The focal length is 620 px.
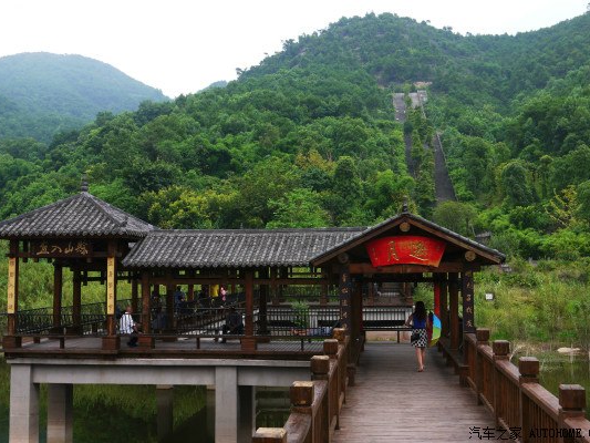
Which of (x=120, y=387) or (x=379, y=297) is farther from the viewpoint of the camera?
(x=379, y=297)

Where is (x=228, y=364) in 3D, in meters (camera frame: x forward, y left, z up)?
(15.39, 1.64, -3.53)

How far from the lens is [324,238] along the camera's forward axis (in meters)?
16.6

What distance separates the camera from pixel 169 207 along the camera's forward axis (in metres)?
44.7

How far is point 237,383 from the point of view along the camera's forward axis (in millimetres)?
15432

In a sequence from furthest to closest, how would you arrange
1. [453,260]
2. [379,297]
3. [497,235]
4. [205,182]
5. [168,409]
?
[205,182], [497,235], [379,297], [168,409], [453,260]

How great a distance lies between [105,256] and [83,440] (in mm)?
6447

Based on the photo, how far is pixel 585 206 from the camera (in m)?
41.6

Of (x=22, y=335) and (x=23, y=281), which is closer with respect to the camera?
(x=22, y=335)

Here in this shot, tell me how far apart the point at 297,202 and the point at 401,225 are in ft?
100

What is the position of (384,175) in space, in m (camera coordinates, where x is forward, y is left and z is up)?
(52.73, -7.59, 3.89)

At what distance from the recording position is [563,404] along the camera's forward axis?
16.4 ft

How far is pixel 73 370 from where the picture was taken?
15.7 m

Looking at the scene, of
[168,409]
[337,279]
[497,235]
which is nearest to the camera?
[337,279]

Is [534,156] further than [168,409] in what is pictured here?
Yes

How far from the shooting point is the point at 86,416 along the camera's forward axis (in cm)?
2093

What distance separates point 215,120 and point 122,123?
10889mm

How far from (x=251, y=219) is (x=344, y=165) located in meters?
9.82

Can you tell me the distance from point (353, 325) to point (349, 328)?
1.23m

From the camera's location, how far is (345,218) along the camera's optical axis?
46928 millimetres

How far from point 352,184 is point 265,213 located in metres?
8.81

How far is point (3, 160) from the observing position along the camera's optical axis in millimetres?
66298

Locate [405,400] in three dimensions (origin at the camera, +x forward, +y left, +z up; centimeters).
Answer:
(1028, -183, -295)
